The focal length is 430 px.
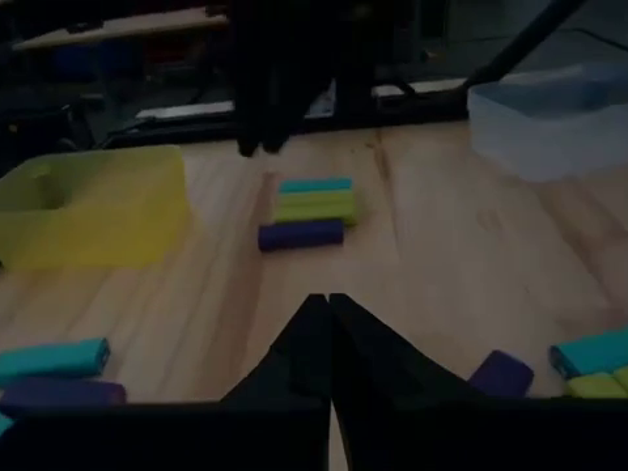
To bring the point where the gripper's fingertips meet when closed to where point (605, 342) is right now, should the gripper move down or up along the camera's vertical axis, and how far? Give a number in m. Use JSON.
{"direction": "down", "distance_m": 0.042}

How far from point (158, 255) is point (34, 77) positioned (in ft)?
11.66

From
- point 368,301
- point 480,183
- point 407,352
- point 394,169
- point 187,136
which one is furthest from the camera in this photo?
point 187,136

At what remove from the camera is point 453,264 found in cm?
34.0

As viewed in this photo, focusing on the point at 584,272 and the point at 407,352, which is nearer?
the point at 407,352

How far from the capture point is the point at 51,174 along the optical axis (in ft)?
1.52

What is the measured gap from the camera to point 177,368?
281mm

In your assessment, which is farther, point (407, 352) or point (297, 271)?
point (297, 271)

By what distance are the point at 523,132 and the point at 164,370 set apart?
37.2 cm

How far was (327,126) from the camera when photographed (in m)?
0.59

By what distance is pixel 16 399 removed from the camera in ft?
0.83

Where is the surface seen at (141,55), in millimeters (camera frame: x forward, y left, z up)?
(3218, 1336, 1396)

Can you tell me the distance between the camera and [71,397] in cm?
25.1

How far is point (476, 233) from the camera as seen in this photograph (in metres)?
0.37

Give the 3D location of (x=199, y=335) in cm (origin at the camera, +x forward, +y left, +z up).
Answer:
(30.3, 8.3, -7.3)

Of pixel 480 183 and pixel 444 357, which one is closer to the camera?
pixel 444 357

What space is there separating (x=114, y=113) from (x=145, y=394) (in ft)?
10.77

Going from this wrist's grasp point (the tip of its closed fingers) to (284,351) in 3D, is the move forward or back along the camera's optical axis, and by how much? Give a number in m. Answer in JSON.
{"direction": "back", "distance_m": 0.038}

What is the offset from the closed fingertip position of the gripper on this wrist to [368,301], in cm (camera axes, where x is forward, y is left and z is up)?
(20.6, -3.5, -2.9)

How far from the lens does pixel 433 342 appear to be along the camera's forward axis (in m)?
0.28

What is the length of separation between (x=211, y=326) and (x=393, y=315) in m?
0.13

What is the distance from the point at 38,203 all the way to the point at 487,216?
468 mm

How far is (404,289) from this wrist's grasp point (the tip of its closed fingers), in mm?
222

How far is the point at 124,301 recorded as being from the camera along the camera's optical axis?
1.124 ft

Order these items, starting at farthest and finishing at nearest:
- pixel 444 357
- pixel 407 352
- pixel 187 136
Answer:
pixel 187 136
pixel 444 357
pixel 407 352

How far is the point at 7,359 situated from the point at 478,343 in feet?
1.05

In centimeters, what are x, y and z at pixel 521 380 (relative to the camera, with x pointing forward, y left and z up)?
(23.7, -11.4, -8.0)
